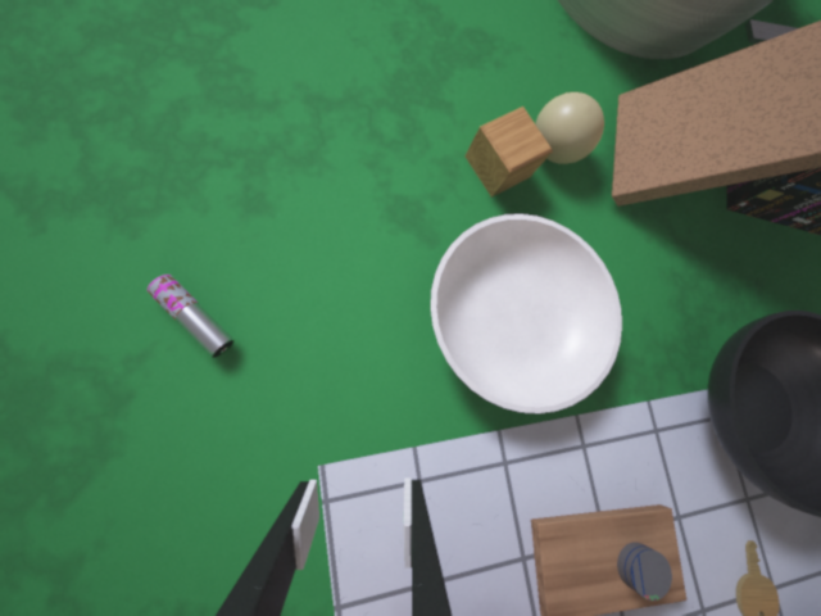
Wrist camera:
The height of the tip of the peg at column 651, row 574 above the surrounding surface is 1.1 centimeters.
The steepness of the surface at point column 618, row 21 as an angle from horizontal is 76°.
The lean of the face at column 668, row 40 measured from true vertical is 14°.
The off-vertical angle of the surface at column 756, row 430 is 90°.
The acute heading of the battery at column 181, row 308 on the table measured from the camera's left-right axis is 44°.
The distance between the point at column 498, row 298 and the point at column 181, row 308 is 17.9 centimeters.
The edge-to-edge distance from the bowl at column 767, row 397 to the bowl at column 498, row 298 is 6.2 centimeters.
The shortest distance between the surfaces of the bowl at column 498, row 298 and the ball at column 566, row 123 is 5.1 centimeters.
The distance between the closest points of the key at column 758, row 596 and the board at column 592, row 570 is 4.1 centimeters.
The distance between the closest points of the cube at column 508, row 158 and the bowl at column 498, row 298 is 2.5 centimeters.
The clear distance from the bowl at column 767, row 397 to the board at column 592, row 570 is 4.3 centimeters.
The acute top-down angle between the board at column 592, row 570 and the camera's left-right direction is 3°.
